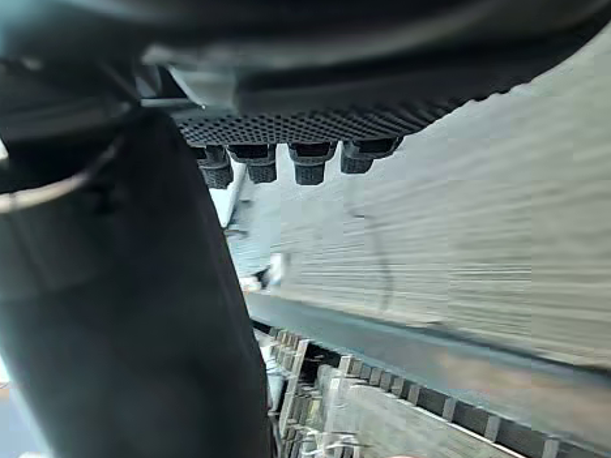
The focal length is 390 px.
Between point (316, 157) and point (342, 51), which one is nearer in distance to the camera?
point (342, 51)

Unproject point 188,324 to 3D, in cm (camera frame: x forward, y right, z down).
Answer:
(5.9, -1.8, 1.5)

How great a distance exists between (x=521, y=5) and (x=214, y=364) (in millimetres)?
64

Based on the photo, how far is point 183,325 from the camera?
0.192ft

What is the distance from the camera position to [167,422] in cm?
5.9

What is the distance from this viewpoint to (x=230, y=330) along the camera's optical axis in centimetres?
6.5

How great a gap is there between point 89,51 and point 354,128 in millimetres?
52

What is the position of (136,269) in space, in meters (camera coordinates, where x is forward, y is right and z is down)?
(0.053, -0.023, 0.006)

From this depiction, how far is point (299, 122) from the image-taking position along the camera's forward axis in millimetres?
80

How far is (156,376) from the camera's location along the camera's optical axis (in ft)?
0.187

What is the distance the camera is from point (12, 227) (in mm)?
45

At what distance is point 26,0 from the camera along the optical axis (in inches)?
1.65

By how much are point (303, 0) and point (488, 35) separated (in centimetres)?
2.3

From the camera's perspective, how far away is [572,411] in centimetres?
17.2

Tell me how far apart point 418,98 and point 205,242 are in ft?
0.127

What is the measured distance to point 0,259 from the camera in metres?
0.045

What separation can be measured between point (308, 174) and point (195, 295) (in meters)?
0.076

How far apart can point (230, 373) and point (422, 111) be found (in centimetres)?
5.8

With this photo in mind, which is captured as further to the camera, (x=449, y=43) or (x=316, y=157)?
(x=316, y=157)

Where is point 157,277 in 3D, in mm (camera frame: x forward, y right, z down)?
(55, -21, 7)
